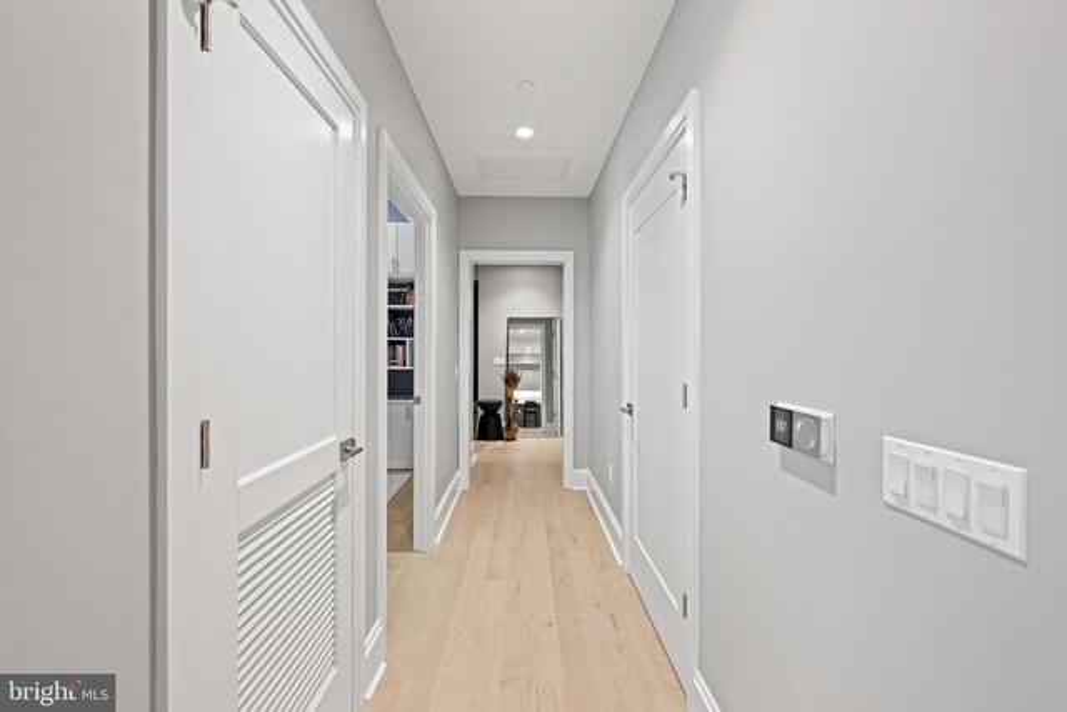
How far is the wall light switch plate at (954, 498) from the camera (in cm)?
70.2
